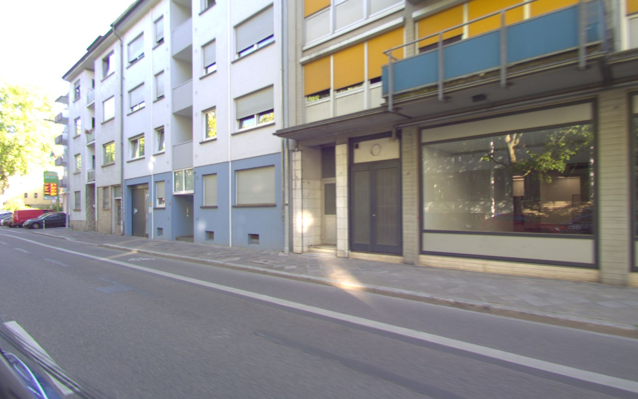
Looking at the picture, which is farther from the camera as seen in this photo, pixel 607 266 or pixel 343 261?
pixel 343 261

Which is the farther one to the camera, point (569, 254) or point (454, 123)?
point (454, 123)

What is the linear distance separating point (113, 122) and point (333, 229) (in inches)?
749

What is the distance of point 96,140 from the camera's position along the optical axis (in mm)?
25646

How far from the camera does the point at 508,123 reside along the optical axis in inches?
299

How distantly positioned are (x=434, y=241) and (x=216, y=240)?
944cm

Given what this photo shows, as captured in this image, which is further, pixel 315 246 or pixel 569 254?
pixel 315 246

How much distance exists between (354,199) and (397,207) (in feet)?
4.44

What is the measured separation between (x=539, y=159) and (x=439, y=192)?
7.57 m

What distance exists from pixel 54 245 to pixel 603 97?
23.5 metres

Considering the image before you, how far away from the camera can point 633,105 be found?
620cm

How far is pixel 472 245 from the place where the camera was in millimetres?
8056

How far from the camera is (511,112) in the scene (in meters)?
7.66

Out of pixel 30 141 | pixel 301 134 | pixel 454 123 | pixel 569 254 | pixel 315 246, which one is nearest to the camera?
pixel 569 254

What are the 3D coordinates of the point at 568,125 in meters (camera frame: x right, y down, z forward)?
(4.82, -1.39, 6.91)

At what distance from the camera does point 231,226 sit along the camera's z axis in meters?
14.2

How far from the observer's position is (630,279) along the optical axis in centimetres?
616

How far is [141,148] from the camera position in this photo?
21197mm

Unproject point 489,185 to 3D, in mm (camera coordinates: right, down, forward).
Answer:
(6113, -467, 12819)

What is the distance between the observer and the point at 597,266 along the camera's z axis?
258 inches

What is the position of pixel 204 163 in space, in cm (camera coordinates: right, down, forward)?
(-496, -152, 1567)

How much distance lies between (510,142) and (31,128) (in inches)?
3270

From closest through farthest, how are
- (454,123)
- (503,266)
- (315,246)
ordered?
1. (503,266)
2. (454,123)
3. (315,246)
